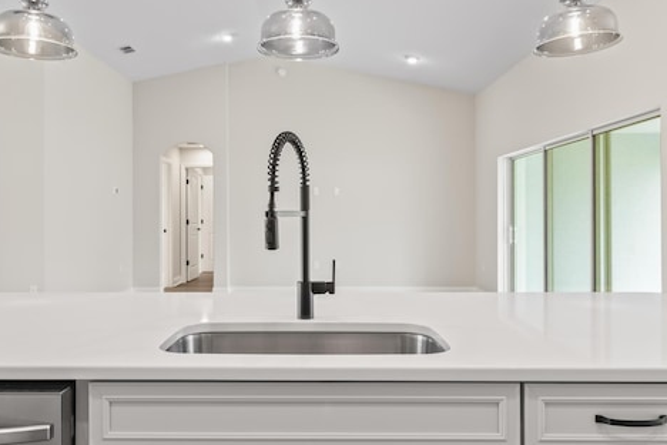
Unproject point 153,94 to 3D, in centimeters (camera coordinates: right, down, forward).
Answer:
(-253, -179, 856)

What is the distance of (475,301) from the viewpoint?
1.99 m

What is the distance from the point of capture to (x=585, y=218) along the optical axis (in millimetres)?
4939

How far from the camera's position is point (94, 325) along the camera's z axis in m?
1.54

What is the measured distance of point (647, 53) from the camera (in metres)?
3.94

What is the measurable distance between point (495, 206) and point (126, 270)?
4943 mm

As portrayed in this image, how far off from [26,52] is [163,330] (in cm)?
139

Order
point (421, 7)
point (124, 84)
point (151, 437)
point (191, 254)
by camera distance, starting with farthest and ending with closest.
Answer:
point (191, 254) → point (124, 84) → point (421, 7) → point (151, 437)

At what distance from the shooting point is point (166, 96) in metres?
8.53

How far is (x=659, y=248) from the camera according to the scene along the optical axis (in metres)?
3.98

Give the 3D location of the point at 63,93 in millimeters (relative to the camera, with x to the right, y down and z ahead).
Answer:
(-2867, -1369, 6437)

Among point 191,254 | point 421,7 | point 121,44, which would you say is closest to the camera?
point 421,7

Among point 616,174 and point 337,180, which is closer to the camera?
point 616,174

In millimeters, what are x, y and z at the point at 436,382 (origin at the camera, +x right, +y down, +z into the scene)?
(194, 302, 1170)

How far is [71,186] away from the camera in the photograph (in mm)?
6626

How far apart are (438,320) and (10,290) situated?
5.43 m

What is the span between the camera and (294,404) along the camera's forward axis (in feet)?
3.84

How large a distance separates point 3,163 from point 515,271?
18.4 ft

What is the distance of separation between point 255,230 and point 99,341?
23.6ft

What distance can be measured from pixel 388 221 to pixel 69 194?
13.7ft

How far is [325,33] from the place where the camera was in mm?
2071

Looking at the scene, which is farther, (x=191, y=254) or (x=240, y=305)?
(x=191, y=254)

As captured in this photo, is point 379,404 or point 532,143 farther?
point 532,143
